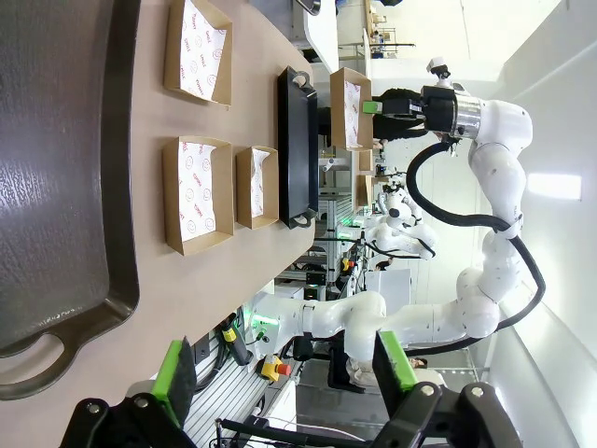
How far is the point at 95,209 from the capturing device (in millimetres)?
289

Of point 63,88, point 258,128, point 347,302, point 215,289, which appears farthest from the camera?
point 347,302

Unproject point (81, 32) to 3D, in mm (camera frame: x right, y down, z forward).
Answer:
(-203, -190, 239)

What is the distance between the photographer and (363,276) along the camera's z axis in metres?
3.006

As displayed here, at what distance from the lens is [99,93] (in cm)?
27.7

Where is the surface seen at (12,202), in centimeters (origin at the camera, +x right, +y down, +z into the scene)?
(-21.9, -2.2, 19.9)

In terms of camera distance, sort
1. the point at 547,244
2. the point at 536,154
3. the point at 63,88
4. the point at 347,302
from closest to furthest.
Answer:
1. the point at 63,88
2. the point at 347,302
3. the point at 547,244
4. the point at 536,154

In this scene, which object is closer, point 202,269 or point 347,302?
point 202,269

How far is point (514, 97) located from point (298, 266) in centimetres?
307.7

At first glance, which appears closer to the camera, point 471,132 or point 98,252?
point 98,252

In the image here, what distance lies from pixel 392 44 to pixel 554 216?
2.782m

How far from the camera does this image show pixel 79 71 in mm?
248

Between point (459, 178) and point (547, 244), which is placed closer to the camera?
point (547, 244)

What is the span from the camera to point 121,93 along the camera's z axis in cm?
28.3

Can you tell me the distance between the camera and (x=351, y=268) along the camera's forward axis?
2.732m

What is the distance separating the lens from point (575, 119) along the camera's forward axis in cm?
186.3

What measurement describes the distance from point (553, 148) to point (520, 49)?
4.237ft

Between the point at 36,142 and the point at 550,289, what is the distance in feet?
10.863

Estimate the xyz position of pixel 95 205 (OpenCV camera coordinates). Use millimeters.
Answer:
(-191, -24, 288)

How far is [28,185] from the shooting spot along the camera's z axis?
0.213 meters

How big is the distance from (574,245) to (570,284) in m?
0.310

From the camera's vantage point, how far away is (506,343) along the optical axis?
10.774 ft

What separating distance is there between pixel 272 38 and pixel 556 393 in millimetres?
3014
